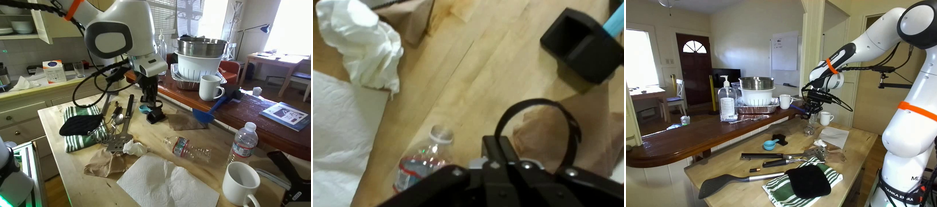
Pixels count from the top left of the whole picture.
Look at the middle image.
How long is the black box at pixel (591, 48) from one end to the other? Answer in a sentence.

I make the black box at pixel (591, 48) about 9 cm.

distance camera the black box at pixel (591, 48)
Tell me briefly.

About 29 cm from the camera.

